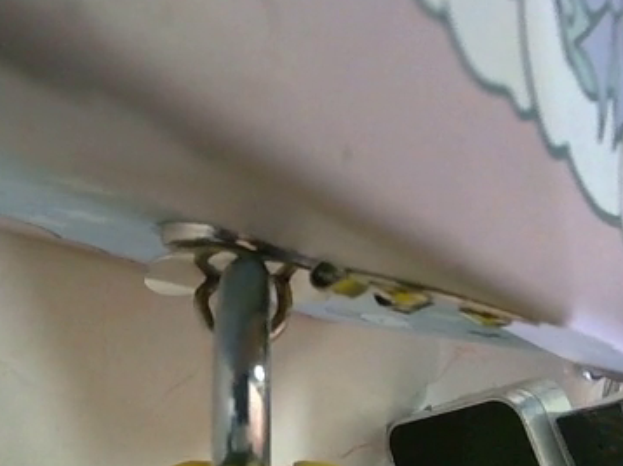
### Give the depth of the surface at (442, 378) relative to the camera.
211mm.

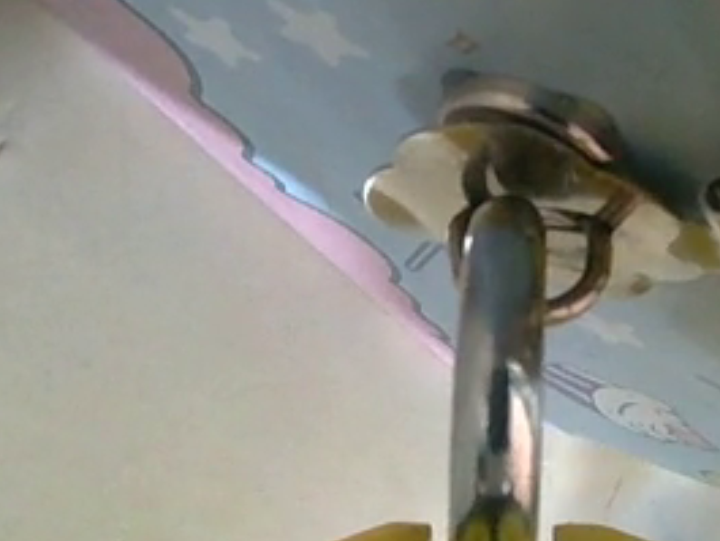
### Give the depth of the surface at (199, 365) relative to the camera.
106mm.

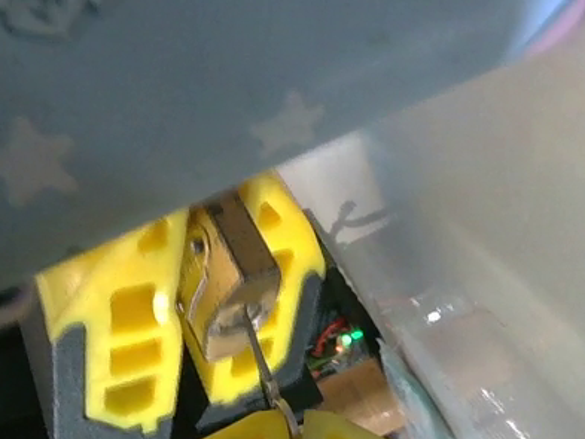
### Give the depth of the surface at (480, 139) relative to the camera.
86mm.

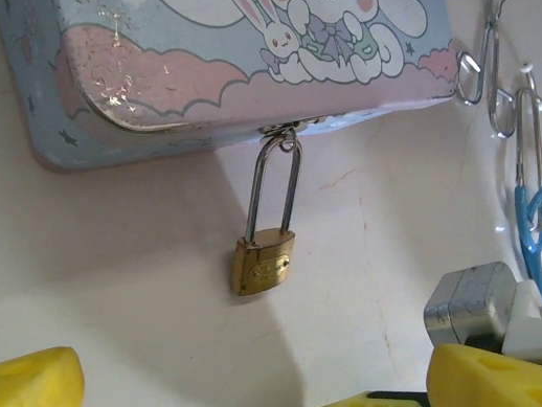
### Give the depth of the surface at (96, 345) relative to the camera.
151mm.

